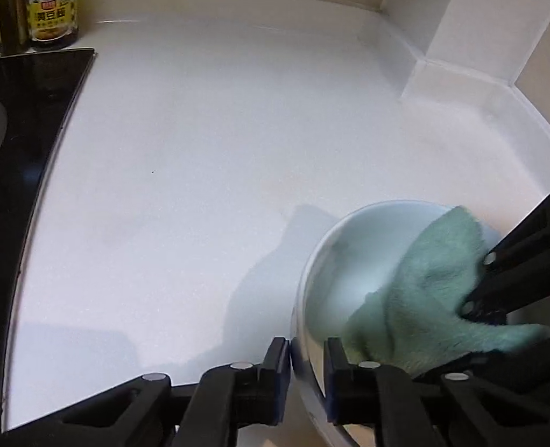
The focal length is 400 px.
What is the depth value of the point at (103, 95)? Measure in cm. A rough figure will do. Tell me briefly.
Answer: From where the picture was taken, the point at (103, 95) is about 35 cm away.
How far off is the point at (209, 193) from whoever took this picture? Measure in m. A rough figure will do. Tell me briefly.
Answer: The range from the camera to the point at (209, 193) is 0.30 m.
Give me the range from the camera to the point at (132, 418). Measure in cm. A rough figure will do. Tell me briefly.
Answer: The distance from the camera to the point at (132, 418) is 7 cm.
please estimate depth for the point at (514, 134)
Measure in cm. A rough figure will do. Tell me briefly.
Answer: The camera sees the point at (514, 134) at a depth of 44 cm.
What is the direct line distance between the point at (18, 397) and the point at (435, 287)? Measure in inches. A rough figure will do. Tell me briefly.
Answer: The 3D distance between the point at (18, 397) and the point at (435, 287) comes to 9 in.
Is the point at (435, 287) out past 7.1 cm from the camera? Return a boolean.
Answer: true
